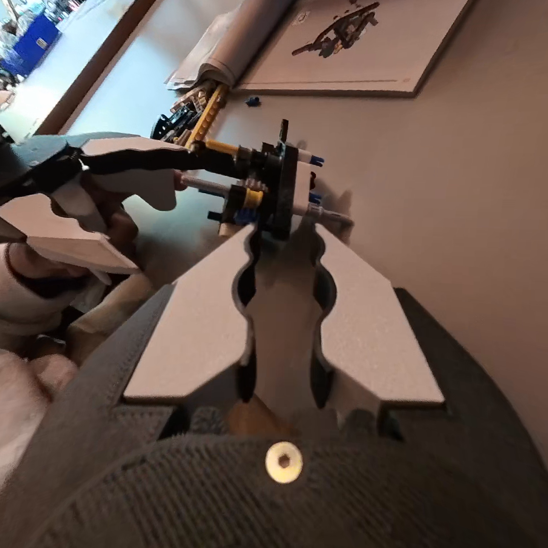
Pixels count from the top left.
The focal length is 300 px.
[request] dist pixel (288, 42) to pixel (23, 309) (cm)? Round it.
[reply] 34
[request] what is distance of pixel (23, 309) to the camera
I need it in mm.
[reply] 285
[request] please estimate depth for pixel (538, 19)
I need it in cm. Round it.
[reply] 14
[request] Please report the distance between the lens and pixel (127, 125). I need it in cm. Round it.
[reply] 44
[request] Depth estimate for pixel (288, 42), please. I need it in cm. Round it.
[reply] 27
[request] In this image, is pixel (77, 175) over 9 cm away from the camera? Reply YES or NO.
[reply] YES.
